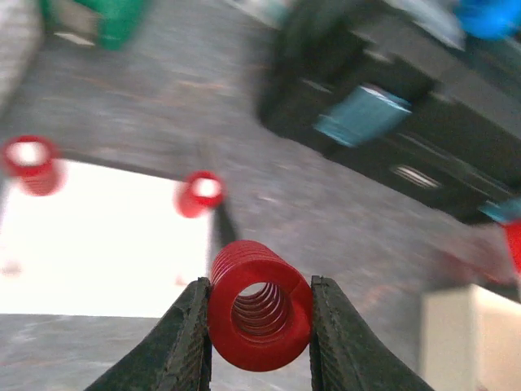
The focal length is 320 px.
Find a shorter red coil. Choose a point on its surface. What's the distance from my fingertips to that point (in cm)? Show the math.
Where the fingertips would meet: at (267, 310), depth ≈ 9.5 cm
Shorter red coil: at (259, 331), depth ≈ 9.5 cm
Ahead = object depth - fingertip depth = 9.5 - 9.5 = 0.0 cm
Right of the fingertips ≈ -0.3 cm
Down from the fingertips ≈ 0.6 cm
Total distance = √(ahead² + right² + down²) = √(0.0² + (-0.3)² + 0.6²) = 0.7 cm
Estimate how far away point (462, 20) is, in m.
0.263
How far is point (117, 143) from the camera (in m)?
0.302
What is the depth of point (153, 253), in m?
0.276
